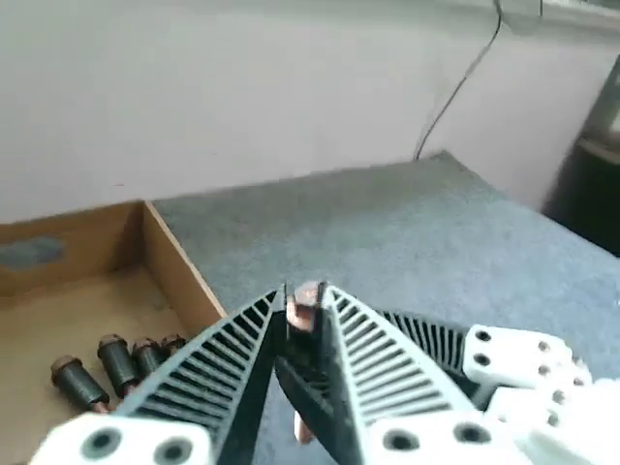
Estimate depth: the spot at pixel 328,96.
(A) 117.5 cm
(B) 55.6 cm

(B) 55.6 cm

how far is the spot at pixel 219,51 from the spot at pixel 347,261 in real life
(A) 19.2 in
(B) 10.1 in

(B) 10.1 in

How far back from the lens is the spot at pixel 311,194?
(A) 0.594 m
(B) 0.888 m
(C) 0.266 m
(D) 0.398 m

(A) 0.594 m

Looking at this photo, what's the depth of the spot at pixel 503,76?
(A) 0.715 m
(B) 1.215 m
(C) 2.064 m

(A) 0.715 m

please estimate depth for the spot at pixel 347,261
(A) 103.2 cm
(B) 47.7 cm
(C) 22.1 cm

(B) 47.7 cm

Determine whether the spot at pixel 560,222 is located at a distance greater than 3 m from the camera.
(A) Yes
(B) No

(B) No

